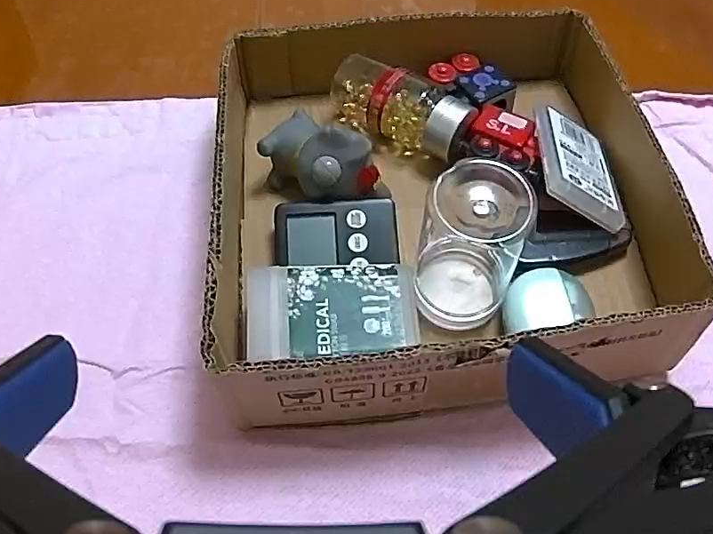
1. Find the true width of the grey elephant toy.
My estimate is 0.042 m.
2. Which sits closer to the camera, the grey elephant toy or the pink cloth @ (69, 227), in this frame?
The grey elephant toy is nearer the lens.
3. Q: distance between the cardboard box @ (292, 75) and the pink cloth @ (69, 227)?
Estimated: 0.183 m.
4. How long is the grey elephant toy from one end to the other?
It's about 0.074 m long.
